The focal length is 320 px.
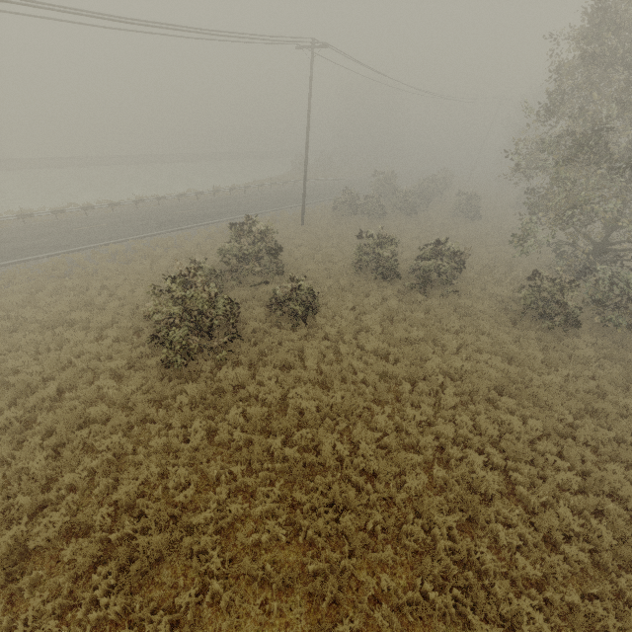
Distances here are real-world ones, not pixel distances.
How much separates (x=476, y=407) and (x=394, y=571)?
225 inches

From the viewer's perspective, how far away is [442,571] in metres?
6.85

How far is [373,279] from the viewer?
1888 cm

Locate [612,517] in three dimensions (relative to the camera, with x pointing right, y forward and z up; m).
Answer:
(7.03, 7.48, -4.78)

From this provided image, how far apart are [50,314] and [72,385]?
4436 mm

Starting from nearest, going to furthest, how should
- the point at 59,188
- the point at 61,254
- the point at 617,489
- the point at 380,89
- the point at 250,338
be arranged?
1. the point at 617,489
2. the point at 250,338
3. the point at 61,254
4. the point at 59,188
5. the point at 380,89

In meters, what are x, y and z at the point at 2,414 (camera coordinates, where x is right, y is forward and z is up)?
(-9.39, 9.47, -2.94)

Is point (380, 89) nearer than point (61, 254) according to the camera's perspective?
No

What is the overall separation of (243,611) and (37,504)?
18.3ft

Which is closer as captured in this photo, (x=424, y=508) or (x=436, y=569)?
(x=436, y=569)

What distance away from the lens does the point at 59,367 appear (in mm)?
11133

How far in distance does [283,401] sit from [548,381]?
9729 millimetres

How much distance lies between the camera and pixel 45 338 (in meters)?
11.9

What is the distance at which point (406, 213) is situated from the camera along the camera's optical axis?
31188 millimetres

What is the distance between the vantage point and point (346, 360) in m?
11.9

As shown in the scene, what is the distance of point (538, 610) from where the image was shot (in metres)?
5.86

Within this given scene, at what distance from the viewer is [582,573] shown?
6.96 meters

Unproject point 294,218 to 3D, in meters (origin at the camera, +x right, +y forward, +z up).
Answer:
(-1.92, 28.58, 8.80)

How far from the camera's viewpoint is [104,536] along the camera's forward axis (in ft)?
22.7

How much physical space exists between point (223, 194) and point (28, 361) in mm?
28982

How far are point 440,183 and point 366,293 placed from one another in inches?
1039

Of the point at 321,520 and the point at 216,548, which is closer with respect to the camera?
the point at 216,548

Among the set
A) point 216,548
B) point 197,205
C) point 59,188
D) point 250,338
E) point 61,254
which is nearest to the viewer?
point 216,548
